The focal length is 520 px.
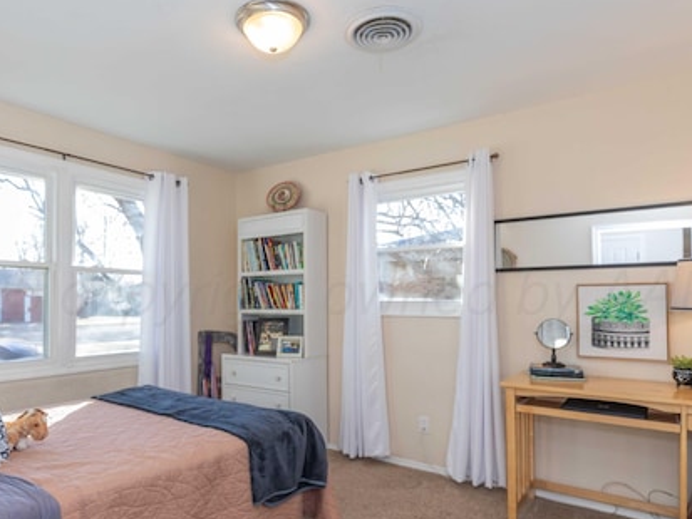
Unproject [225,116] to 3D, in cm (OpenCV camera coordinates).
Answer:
(-78, -91, 332)

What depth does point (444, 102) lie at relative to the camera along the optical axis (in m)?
3.25

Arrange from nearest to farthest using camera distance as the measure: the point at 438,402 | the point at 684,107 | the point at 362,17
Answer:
the point at 362,17, the point at 684,107, the point at 438,402

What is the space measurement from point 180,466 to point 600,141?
9.29 feet

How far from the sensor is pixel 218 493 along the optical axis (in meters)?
1.97

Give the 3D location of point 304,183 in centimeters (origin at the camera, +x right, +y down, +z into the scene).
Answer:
(-36, -62, 432)

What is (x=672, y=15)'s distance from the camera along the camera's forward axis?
2.40 metres

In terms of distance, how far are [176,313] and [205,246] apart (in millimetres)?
757

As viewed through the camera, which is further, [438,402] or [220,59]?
[438,402]

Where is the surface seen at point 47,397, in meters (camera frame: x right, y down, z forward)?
(-1.90, 0.88, 3.06)

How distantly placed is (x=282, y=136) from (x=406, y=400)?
2.10 m

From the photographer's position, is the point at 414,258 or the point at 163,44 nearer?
the point at 163,44

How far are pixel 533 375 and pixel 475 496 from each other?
847 millimetres

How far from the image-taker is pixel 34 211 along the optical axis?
10.4ft

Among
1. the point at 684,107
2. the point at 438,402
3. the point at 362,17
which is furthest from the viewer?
the point at 438,402

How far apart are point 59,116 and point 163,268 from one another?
1.21m

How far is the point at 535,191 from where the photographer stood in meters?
3.35

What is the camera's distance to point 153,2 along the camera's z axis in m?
2.08

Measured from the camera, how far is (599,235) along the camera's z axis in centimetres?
313

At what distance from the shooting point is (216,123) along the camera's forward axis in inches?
135

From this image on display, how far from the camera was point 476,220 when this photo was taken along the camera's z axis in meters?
3.40

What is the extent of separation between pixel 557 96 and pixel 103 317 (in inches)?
128

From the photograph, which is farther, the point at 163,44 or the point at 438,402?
the point at 438,402
